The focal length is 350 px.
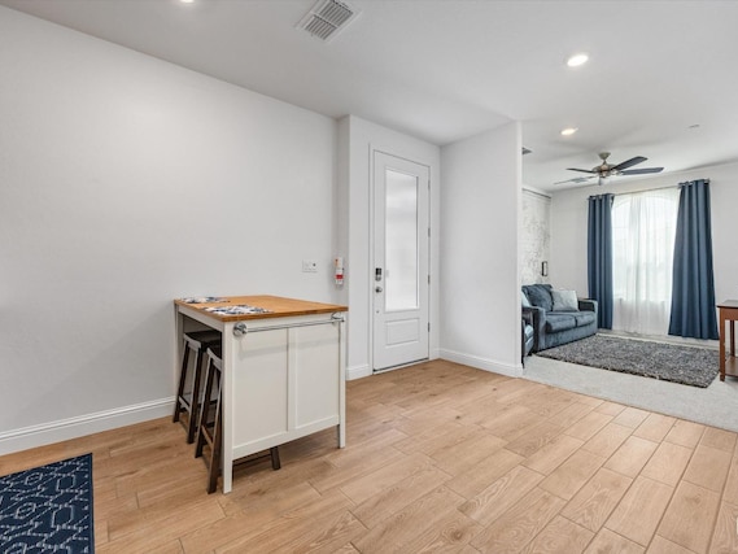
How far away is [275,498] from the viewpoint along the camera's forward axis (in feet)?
5.72

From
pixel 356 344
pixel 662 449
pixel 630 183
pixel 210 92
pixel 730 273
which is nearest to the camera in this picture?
pixel 662 449

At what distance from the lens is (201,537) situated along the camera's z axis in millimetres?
1483

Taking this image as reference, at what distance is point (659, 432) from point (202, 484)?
2996mm

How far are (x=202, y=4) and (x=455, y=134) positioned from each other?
284 centimetres

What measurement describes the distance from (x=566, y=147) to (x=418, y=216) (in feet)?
7.30

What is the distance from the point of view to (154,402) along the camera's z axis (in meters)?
2.65

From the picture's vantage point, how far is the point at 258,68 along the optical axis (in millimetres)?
2780

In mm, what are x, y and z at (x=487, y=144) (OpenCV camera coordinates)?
(1360, -1522, 3997)

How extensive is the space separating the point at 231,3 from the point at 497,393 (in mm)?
3579

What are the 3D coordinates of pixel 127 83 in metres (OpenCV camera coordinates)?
(-1.73, -1.39, 2.53)

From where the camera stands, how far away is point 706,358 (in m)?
4.47

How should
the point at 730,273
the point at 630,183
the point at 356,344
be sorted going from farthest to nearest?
the point at 630,183 > the point at 730,273 > the point at 356,344

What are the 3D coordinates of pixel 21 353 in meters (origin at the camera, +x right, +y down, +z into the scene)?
(-2.16, 0.47, 2.19)

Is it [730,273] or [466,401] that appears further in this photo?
[730,273]

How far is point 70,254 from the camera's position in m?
2.34

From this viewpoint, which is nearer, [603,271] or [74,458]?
[74,458]

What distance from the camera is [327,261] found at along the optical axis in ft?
11.9

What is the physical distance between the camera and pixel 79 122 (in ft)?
7.73

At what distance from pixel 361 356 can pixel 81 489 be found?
2377 mm

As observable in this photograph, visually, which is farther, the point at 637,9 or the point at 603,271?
the point at 603,271

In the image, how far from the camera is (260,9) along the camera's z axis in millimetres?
2162

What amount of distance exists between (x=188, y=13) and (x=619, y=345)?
633 cm
